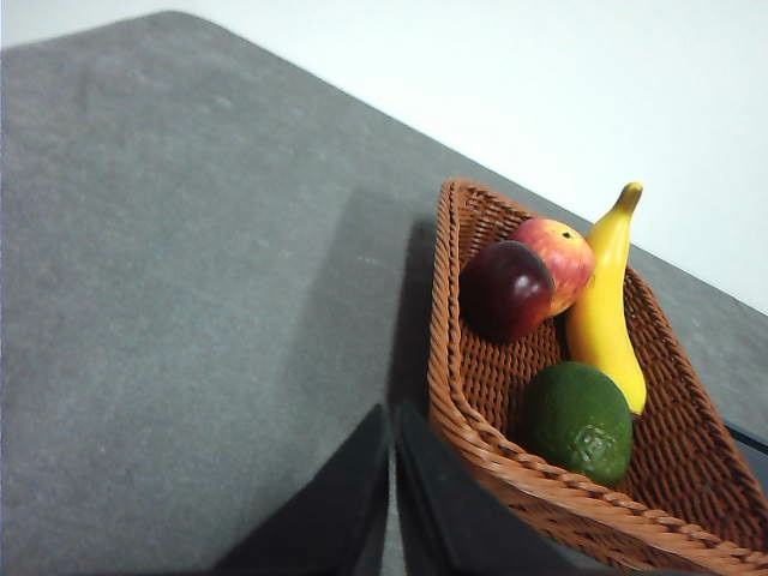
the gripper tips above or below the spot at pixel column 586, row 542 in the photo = above
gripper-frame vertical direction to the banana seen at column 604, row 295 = down
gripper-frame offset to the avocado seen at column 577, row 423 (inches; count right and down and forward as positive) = +4, +3, +5
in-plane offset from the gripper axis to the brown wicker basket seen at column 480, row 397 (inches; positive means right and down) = +2, +4
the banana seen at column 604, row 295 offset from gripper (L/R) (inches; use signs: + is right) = +6
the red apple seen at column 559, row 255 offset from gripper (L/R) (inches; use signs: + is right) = +5
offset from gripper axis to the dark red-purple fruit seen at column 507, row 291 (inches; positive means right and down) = +3, +2
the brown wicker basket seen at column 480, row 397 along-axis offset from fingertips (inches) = 7
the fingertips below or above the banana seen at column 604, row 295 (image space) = below
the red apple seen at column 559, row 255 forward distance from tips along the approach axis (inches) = 11
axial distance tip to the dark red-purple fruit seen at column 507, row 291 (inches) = 9
